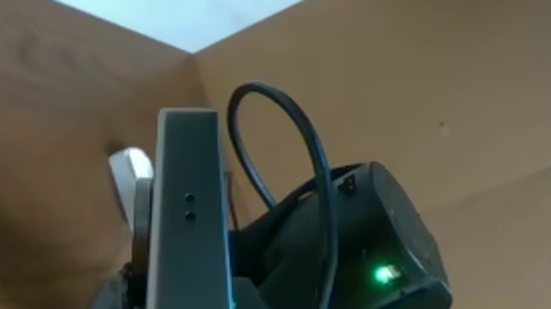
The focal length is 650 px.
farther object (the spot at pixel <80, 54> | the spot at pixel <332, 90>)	spot at pixel <332, 90>
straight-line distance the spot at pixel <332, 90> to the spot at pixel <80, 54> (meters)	0.481
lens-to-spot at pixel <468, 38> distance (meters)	1.079
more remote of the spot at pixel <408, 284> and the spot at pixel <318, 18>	spot at pixel <318, 18>
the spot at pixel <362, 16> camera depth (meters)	1.134
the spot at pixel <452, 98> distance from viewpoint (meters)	1.084
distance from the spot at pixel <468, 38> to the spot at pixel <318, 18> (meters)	0.253
